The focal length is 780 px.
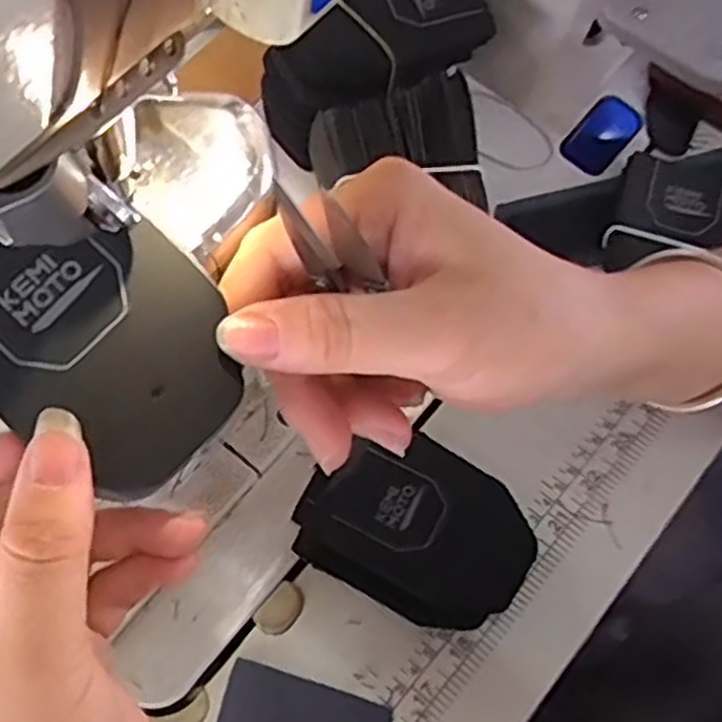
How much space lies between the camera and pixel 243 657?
33.3 cm

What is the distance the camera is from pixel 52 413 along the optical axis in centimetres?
17.9

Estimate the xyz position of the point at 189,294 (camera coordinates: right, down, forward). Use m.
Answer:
(-0.044, -0.017, 0.200)

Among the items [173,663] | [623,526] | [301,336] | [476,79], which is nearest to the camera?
[301,336]

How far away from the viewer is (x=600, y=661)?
0.478m

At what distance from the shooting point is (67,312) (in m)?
0.194

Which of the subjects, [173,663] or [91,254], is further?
[173,663]

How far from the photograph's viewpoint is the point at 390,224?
20.8cm

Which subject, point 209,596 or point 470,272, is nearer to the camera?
point 470,272

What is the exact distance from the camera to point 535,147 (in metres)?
0.445

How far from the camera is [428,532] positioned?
0.332 meters

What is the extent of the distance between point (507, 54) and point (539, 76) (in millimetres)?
21

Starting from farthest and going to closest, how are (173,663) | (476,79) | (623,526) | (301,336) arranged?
(476,79) > (623,526) > (173,663) > (301,336)

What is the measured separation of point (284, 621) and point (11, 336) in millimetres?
202

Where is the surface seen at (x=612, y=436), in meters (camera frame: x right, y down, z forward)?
(0.120, 0.037, 0.381)

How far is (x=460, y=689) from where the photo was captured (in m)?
0.331

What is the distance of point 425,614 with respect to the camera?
318mm

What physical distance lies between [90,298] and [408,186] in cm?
8.8

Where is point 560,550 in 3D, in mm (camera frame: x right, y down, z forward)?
(92, 87, 359)

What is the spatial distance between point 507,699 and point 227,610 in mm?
128

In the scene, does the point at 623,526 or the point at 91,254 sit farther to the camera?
the point at 623,526

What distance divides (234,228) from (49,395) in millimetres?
65

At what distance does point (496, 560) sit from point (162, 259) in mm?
203
